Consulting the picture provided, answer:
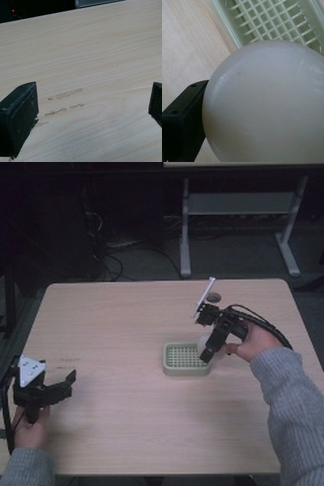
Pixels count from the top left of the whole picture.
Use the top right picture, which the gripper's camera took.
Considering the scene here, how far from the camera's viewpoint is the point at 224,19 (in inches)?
6.48

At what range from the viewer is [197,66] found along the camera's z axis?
206 millimetres

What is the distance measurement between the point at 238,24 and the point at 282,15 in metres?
0.047

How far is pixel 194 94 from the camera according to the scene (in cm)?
8.1

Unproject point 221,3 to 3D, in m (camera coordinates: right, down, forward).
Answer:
(-0.020, -0.073, 0.167)

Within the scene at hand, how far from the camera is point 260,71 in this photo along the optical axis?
2.76 inches

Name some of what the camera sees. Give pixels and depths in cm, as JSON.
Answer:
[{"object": "pale green slatted tray", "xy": [275, 13], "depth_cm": 18.0}, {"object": "smooth white ball", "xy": [276, 109], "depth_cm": 7.1}]

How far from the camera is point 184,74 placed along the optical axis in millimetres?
209

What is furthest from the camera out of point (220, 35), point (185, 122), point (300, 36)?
point (220, 35)

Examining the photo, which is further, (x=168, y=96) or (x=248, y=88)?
(x=168, y=96)

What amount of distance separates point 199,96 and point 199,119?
1.0 centimetres

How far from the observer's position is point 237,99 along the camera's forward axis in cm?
7.3

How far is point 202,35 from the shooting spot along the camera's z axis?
0.202 meters

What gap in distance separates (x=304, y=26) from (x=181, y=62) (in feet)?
0.465

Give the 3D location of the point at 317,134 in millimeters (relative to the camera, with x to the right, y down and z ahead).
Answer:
(31, 22, 72)

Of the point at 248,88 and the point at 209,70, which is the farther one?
the point at 209,70

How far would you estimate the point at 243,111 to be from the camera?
7.3cm

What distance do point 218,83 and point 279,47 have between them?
29 millimetres
